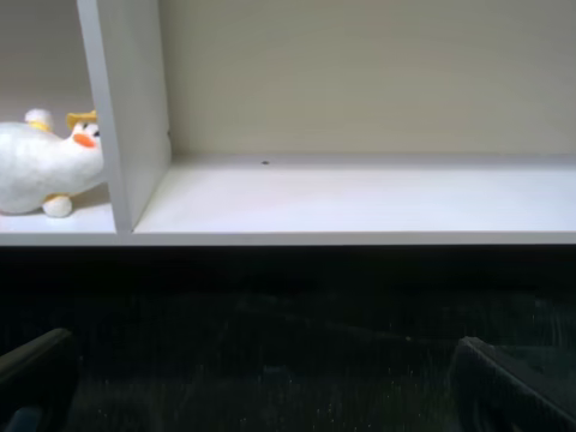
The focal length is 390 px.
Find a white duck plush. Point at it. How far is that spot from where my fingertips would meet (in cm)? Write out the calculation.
Where the fingertips would meet: pixel (265, 340), depth ≈ 9.9 cm
White duck plush: pixel (35, 168), depth ≈ 31.4 cm
Ahead = object depth − fingertip depth = 31.4 − 9.9 = 21.5 cm
Right of the fingertips ≈ -18.4 cm
Down from the fingertips ≈ -7.2 cm
Total distance = √(ahead² + right² + down²) = √(21.5² + (-18.4)² + (-7.2)²) = 29.2 cm
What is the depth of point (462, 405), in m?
0.092
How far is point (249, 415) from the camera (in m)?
0.268
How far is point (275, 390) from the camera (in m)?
0.287
